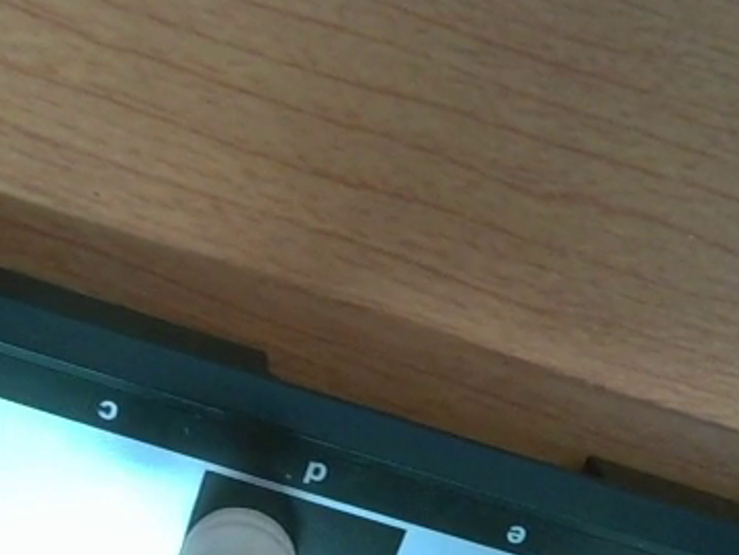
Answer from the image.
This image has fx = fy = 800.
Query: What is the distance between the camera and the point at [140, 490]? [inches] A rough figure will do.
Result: around 4 in
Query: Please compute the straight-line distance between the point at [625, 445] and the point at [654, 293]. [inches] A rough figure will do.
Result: around 1 in
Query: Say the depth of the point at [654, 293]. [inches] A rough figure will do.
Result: around 5 in
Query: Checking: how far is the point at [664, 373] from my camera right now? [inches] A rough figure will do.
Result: around 5 in
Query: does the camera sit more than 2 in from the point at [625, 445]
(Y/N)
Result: Y
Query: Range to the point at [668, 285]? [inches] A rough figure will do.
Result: around 5 in
